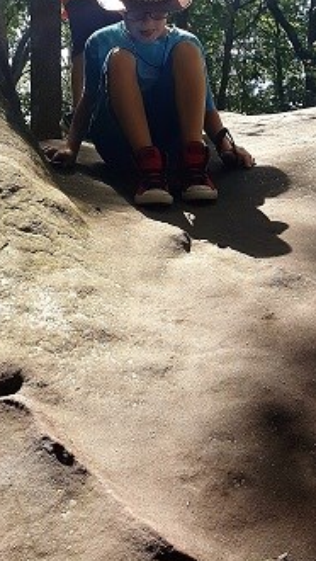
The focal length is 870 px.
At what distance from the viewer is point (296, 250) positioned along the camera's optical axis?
10.3 ft

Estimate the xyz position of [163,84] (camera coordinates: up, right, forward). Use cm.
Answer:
(89, 3, 389)

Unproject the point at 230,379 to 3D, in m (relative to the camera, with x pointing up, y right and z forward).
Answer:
(-0.23, 0.17, 2.10)

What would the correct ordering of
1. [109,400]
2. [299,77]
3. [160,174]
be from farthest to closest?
[299,77], [160,174], [109,400]

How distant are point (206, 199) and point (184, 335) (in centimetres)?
149

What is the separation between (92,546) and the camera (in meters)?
1.57

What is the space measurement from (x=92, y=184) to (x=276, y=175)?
35.5 inches

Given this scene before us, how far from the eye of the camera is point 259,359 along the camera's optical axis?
2184 mm

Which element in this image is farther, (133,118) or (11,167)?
(133,118)

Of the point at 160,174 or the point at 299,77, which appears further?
the point at 299,77

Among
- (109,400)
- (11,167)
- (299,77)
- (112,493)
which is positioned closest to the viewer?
(112,493)

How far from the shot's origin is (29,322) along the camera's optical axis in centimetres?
222

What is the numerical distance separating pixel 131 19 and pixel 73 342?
207cm

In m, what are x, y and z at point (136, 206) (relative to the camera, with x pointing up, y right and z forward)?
(0.30, -0.09, 3.54)

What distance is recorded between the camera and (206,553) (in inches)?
65.1

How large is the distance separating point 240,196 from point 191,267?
3.78ft

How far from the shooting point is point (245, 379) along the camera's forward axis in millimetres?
2098

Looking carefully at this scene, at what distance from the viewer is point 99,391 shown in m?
2.03

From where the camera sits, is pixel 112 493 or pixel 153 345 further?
pixel 153 345

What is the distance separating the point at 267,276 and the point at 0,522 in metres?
1.30

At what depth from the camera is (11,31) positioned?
15325 mm

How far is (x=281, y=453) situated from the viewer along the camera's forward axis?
1.92 m

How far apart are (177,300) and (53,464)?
0.91 metres
